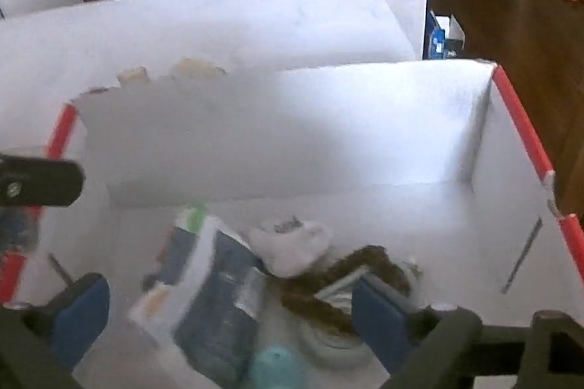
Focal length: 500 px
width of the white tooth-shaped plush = 5.0cm
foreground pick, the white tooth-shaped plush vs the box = the box
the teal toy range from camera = 25.0cm
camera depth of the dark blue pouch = 27.3cm
